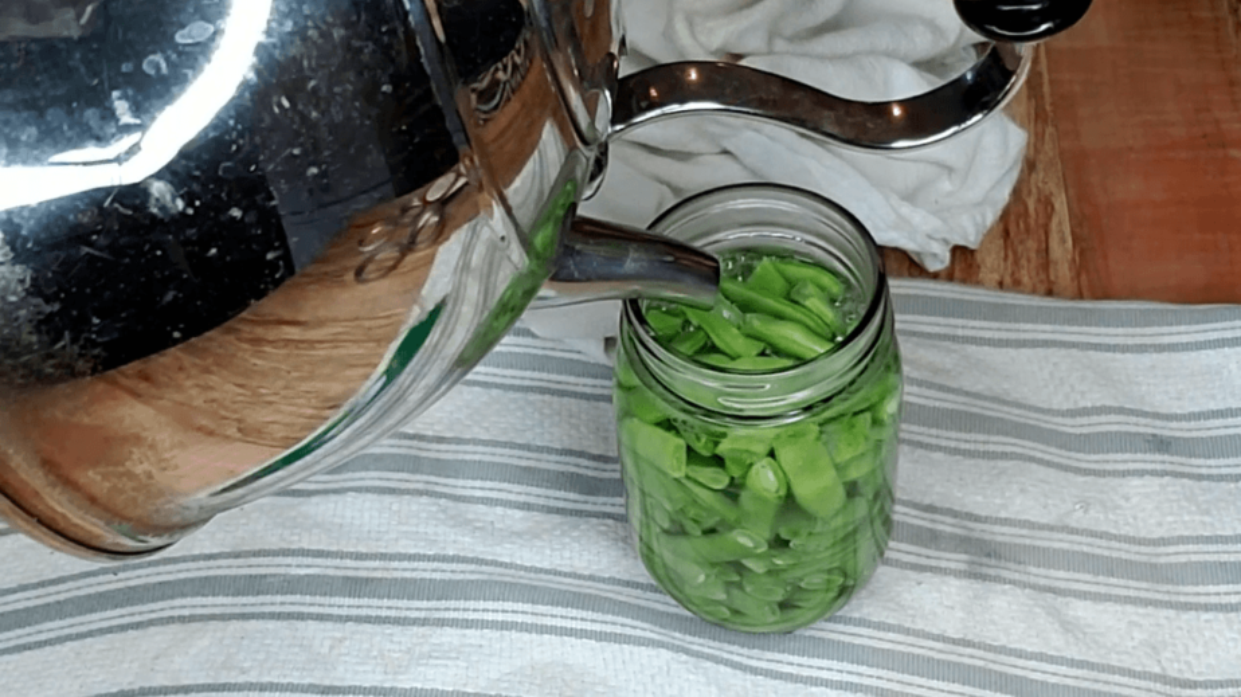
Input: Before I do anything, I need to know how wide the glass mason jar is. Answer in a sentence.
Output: In reality, the glass mason jar is 8.4 cm wide.
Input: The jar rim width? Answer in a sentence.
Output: From the image, the width of the jar rim is estimated at 7.4 cm.
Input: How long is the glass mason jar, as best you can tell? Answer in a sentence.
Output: Lengthwise, the glass mason jar comes in at around 13.4 cm.
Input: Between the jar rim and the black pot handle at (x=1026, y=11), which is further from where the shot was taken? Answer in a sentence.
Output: Out of the black pot handle at (x=1026, y=11) and the jar rim, the one further from the camera is the jar rim.
